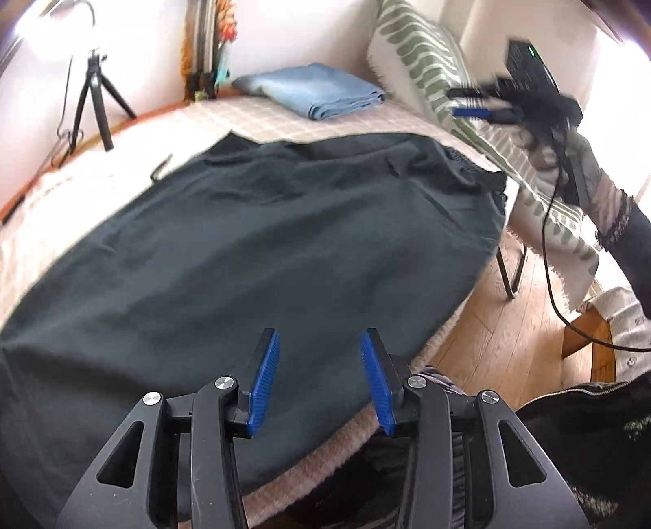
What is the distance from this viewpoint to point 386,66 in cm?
57.1

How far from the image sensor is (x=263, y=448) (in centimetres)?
10.9

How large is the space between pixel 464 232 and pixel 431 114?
0.579 m

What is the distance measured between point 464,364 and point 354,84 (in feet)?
2.513

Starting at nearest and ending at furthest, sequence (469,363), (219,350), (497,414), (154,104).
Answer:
(497,414)
(219,350)
(154,104)
(469,363)

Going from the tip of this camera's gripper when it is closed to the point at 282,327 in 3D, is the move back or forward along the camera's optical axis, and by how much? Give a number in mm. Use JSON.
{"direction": "forward", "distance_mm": 24}

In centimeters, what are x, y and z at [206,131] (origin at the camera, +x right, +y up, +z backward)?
(-17.1, 20.5, -30.8)

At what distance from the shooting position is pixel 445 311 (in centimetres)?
18.3

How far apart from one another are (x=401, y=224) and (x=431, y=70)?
0.660 metres

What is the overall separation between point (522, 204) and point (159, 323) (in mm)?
780

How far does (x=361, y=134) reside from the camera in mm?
307

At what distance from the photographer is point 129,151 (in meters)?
0.259

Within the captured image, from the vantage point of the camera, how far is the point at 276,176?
0.242 m

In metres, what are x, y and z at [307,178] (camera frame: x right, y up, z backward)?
(-0.013, 0.095, -0.252)

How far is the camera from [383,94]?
0.460 meters

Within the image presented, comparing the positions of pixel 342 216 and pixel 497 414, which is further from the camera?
pixel 342 216

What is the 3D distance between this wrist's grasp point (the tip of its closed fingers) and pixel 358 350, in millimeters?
40

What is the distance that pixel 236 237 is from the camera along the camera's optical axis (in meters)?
0.191

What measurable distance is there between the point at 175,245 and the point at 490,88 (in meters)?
0.351

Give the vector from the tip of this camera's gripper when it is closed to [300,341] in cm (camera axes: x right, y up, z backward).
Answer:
(-1.2, -1.1, -2.1)

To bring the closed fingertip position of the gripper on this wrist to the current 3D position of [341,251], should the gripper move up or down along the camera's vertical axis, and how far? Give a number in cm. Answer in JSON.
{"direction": "up", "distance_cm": 4.8}

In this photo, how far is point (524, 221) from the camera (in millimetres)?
515

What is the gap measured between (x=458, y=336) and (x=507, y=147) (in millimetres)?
849

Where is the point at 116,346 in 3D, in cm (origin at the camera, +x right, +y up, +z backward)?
(-13.7, -5.2, -12.1)

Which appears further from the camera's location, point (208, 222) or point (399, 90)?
point (399, 90)

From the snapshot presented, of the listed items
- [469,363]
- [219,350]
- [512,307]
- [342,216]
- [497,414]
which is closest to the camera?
[497,414]

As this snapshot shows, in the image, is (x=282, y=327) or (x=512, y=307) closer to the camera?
(x=282, y=327)
